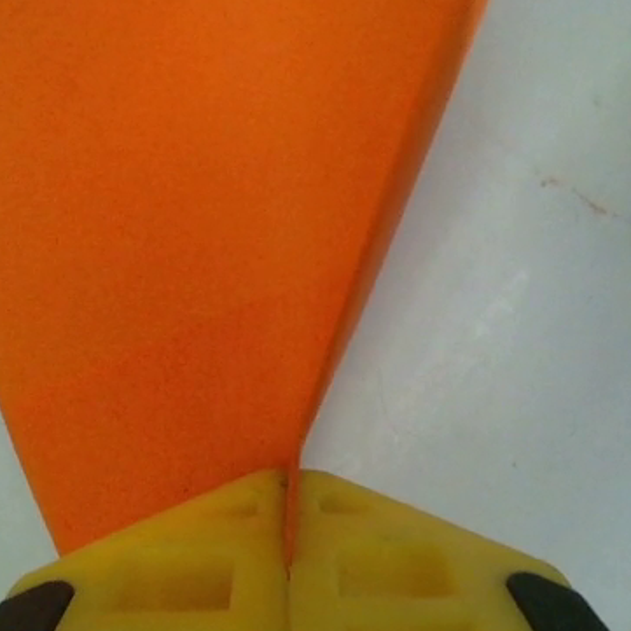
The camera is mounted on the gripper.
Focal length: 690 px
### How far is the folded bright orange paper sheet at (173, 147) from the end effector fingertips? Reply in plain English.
The gap between the jaw tips and the folded bright orange paper sheet at (173, 147) is about 2.0 in.

